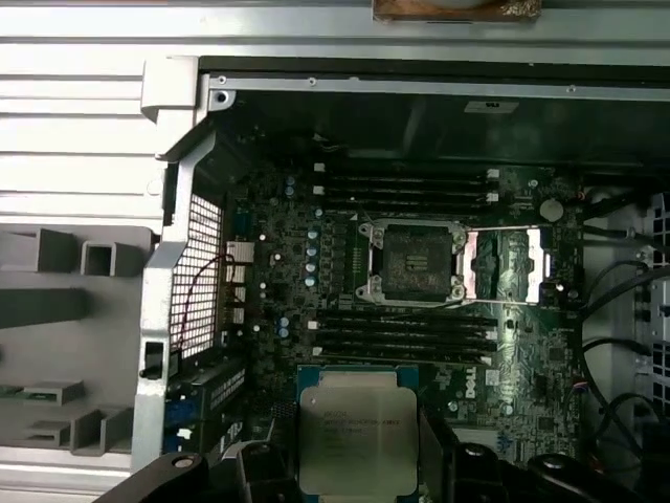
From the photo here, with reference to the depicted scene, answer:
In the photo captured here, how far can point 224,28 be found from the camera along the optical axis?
0.41 metres

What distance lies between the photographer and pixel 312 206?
0.37 metres

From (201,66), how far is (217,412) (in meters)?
0.22

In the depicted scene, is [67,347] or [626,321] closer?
[626,321]

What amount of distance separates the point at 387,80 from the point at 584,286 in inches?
10.48

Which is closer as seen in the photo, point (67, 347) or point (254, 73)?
point (254, 73)

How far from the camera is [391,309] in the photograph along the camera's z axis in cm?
36.1

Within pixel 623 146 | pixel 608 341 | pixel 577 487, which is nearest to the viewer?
pixel 577 487

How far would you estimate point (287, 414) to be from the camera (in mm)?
142

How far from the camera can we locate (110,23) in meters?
0.42

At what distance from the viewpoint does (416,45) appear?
39.9 cm

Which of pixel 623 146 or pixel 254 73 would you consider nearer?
pixel 254 73

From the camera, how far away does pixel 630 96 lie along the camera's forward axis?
0.707 feet

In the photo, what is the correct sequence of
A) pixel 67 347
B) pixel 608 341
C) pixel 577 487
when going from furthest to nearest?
pixel 67 347, pixel 608 341, pixel 577 487

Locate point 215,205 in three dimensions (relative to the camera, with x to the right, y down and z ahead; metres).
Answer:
(-0.092, -0.039, 0.325)

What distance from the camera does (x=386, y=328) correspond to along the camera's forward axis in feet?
1.18

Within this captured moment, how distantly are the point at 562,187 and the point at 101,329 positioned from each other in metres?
0.44

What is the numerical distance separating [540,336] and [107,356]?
39.2 centimetres

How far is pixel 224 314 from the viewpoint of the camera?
35.1 cm

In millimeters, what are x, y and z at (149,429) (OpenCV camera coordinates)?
(-96, 91, 216)

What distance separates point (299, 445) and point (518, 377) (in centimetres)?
26.7

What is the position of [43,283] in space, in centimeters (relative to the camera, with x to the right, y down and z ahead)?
(-27.8, 2.6, 39.5)

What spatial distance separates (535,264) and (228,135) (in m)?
0.24
